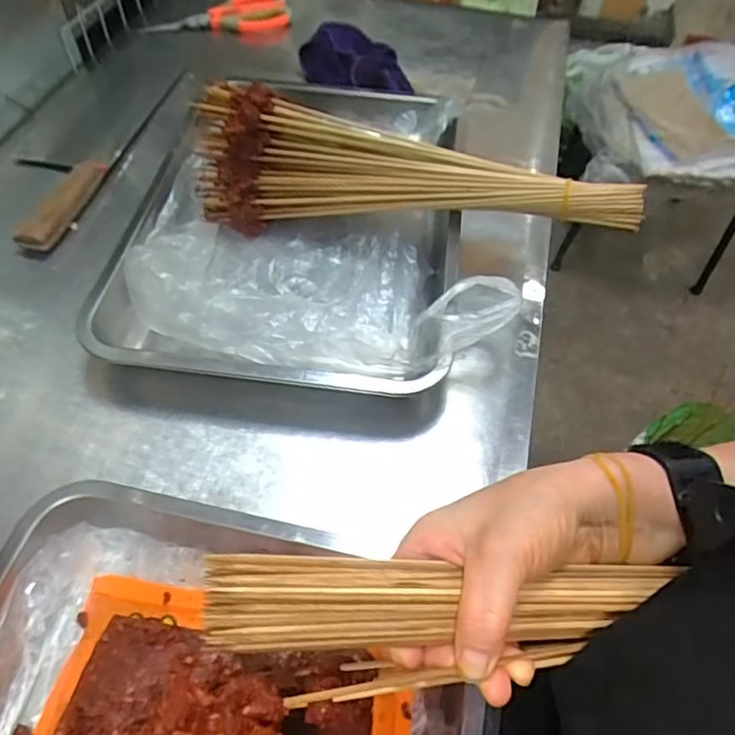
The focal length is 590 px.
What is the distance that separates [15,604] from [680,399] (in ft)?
4.222

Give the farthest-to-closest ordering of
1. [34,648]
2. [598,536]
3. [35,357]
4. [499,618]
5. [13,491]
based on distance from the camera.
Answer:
[35,357]
[13,491]
[34,648]
[598,536]
[499,618]

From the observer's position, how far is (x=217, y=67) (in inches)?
34.11

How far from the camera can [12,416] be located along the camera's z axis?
0.455 metres

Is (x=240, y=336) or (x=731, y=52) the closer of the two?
(x=240, y=336)

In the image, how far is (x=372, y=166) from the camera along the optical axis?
1.728 ft

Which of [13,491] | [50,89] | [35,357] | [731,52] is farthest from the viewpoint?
[731,52]

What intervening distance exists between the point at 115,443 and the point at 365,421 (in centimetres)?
19.1

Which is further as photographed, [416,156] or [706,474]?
[416,156]

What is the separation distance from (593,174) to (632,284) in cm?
29.8

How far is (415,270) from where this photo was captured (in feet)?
1.729

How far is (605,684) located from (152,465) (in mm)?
329

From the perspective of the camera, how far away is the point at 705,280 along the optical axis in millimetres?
1364

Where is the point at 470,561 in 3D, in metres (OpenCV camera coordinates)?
(0.047, 0.088, 0.270)

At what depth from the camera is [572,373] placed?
1.272m

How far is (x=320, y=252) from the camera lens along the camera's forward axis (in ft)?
1.864

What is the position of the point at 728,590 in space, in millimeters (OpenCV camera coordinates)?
(144, 89, 237)

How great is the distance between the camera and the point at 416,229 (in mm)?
604

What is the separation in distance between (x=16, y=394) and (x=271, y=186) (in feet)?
0.921

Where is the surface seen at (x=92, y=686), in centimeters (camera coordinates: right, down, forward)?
(-15.4, 17.8, 33.2)

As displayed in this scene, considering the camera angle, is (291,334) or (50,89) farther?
(50,89)

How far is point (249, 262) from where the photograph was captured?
555 millimetres

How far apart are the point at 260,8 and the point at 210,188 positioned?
0.415 meters
